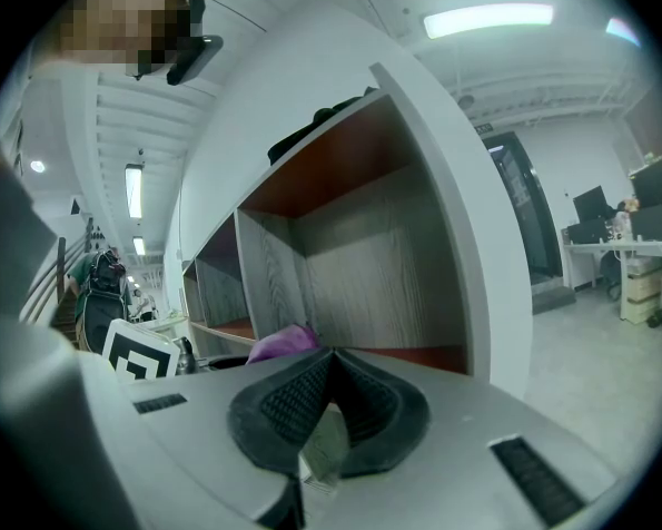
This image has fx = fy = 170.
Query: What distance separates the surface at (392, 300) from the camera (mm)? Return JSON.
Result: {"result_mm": 245}
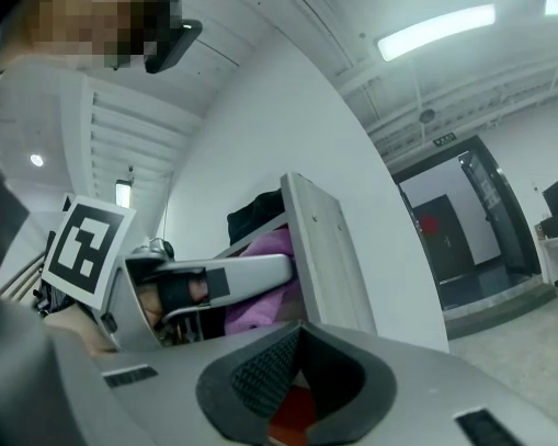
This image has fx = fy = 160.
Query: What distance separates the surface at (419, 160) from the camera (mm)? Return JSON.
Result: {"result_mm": 2237}
